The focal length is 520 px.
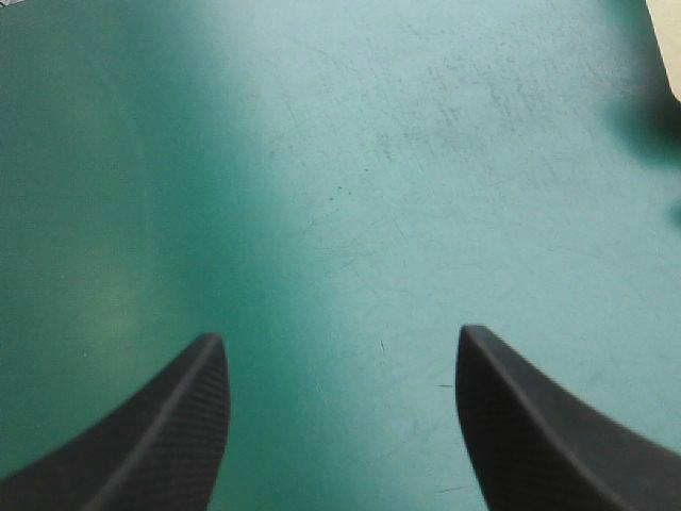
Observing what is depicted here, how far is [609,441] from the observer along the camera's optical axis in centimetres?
7.2

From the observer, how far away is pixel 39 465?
0.071m

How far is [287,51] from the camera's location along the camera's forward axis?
571 millimetres

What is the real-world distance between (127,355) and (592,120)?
0.437 meters

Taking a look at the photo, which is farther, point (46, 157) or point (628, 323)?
point (46, 157)

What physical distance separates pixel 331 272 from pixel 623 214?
9.20 inches

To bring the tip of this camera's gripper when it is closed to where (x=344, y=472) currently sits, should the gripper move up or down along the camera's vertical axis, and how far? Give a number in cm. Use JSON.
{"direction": "down", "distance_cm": 12.7}

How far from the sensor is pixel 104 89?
1.871 ft

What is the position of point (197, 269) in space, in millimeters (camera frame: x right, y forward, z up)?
(-115, 438, -34)

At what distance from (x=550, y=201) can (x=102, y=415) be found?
380 millimetres

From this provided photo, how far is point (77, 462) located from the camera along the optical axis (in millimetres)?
71

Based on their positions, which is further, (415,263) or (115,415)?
(415,263)

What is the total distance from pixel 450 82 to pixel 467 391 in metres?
0.454

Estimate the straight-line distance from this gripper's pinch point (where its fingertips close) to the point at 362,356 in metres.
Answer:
0.271

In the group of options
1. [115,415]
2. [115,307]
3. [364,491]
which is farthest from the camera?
[115,307]

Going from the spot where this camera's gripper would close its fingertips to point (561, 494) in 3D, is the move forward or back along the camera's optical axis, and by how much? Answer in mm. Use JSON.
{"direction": "back", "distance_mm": 51}

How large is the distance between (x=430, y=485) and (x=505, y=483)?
272 mm

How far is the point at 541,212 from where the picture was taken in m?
0.428

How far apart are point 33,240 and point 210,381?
0.445 m

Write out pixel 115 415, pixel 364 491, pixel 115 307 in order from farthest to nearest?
1. pixel 115 307
2. pixel 364 491
3. pixel 115 415

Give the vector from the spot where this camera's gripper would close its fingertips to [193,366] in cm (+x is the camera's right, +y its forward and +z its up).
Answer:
(-2.8, -2.1, 0.6)

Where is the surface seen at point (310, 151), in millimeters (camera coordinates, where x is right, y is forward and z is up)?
(-25, 492, 73)

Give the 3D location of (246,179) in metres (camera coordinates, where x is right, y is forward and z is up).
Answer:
(-0.083, 0.483, 0.046)

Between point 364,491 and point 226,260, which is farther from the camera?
point 226,260

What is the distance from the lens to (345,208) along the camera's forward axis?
453 mm

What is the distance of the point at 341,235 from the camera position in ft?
1.441

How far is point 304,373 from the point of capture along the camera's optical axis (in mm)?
382
